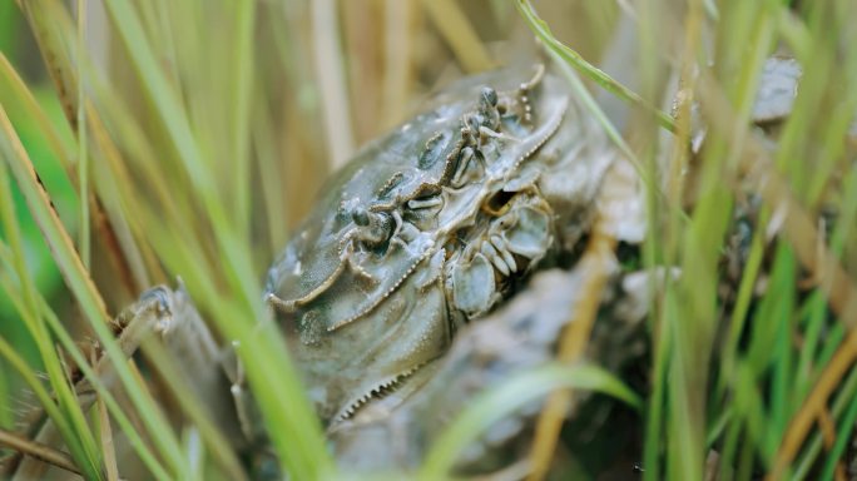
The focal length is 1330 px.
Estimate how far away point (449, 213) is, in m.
0.197
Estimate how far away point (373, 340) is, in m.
0.198
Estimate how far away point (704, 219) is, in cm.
16.0
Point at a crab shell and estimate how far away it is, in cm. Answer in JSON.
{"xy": [432, 232], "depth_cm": 19.6}
